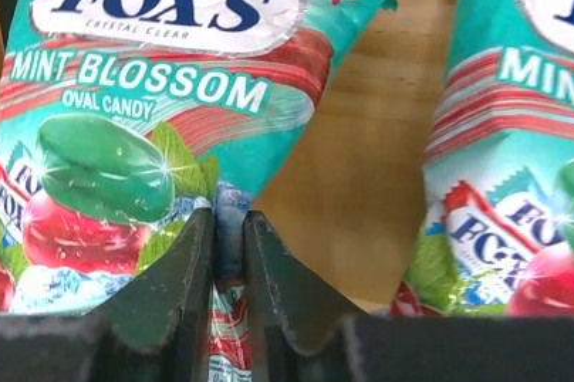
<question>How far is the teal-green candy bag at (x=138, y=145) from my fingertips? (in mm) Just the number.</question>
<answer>35</answer>
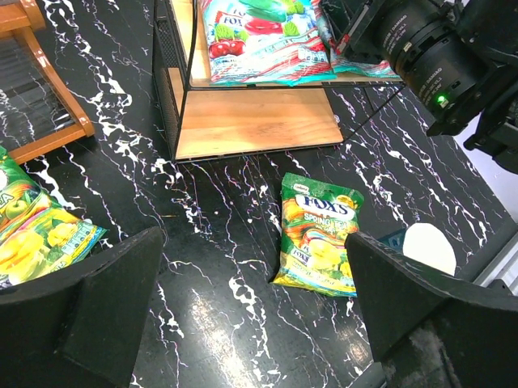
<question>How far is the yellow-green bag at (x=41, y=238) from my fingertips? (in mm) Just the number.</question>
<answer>285</answer>
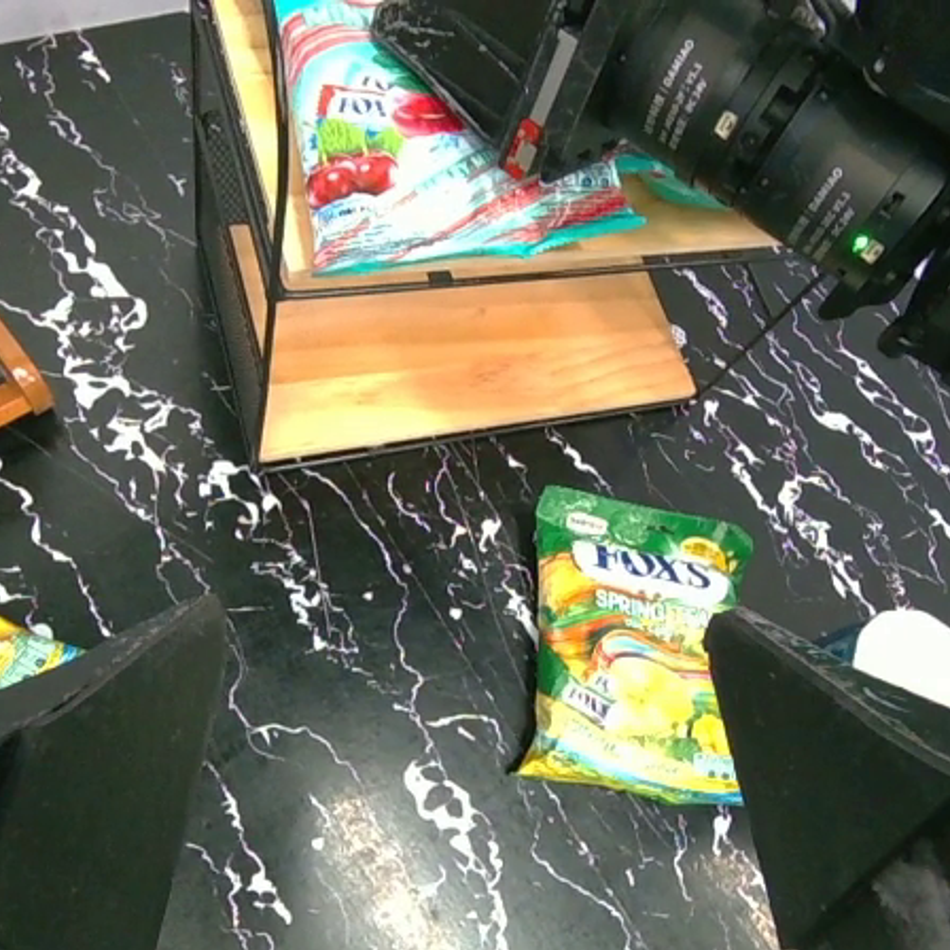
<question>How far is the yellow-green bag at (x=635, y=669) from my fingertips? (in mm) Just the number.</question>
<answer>311</answer>
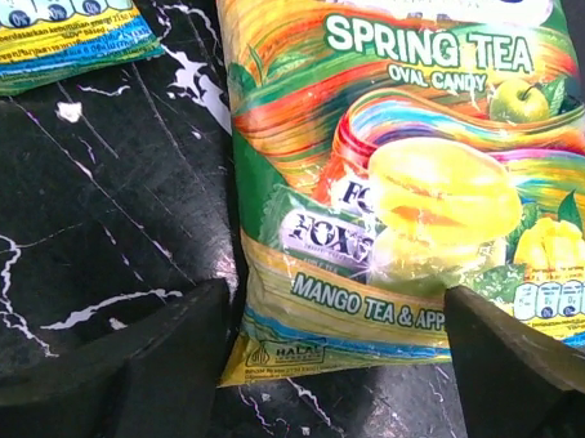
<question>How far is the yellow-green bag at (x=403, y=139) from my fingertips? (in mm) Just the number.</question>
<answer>51</answer>
